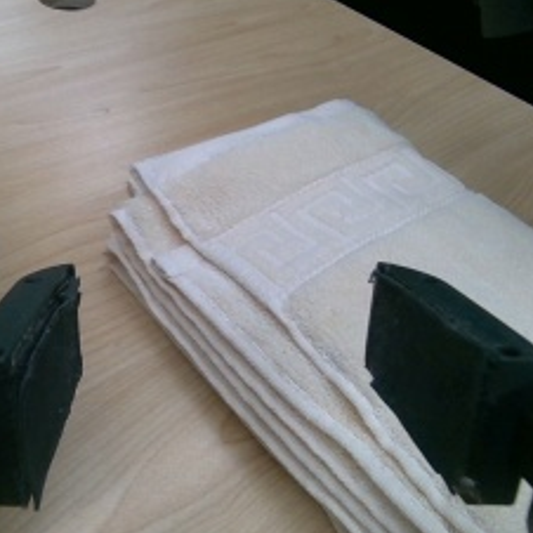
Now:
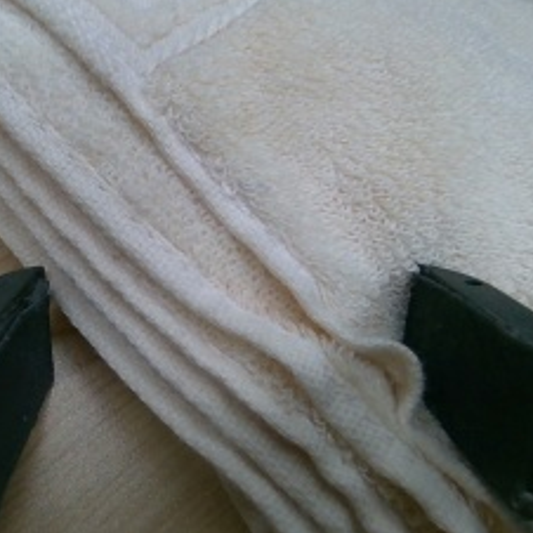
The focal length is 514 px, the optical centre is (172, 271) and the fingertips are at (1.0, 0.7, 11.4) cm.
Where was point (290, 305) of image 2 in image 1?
[358, 420]
